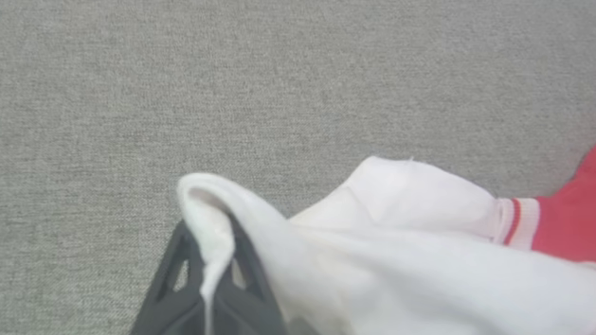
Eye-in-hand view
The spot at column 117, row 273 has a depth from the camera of 6.0 inches.
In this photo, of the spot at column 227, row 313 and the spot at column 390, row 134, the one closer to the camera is the spot at column 227, row 313.
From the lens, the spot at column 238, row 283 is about 3.2 inches away.
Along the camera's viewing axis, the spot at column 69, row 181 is 6.7 inches out.
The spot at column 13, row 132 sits 7.1 inches from the camera.
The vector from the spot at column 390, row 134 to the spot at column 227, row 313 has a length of 6.5 inches.
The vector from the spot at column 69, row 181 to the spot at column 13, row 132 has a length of 1.4 inches.
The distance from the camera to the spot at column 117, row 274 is 6.0 inches.
